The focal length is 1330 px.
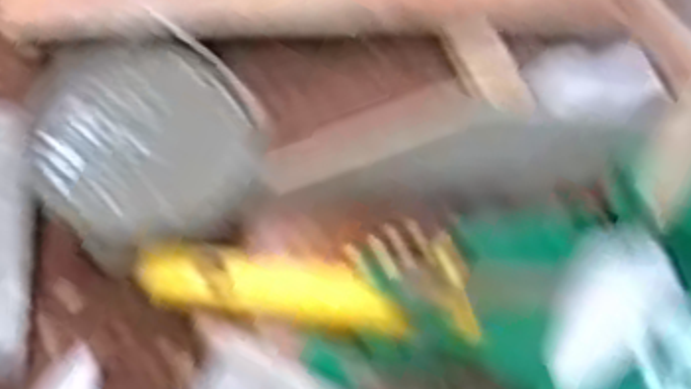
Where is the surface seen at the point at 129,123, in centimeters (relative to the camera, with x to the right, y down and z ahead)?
(-23.7, -7.8, 144.5)

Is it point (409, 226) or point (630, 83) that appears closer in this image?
point (409, 226)

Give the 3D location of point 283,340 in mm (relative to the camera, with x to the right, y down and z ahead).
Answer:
(-64, 148, 1363)

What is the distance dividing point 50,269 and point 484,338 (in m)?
0.503

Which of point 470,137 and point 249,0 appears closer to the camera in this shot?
point 470,137

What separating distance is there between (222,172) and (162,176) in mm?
69

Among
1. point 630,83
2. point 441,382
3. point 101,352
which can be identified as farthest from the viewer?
point 630,83

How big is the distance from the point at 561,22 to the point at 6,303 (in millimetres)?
810

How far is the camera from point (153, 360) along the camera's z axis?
1.480 m

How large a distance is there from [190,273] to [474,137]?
13.39 inches

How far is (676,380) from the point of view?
50.65 inches

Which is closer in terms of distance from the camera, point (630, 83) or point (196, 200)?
point (196, 200)

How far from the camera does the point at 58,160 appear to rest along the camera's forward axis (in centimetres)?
144.5

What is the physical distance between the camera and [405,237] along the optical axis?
141.4 centimetres

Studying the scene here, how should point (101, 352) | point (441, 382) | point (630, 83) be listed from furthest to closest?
point (630, 83) → point (101, 352) → point (441, 382)

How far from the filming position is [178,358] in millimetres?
1481

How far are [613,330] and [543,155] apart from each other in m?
0.213

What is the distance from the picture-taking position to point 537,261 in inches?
54.61

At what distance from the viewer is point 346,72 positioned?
1662 millimetres

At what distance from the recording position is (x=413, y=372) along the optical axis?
1.334m

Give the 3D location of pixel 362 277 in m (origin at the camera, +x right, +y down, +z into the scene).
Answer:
(0.017, 0.085, 1.389)

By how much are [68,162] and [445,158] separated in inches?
16.13

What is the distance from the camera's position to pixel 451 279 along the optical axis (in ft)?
4.547
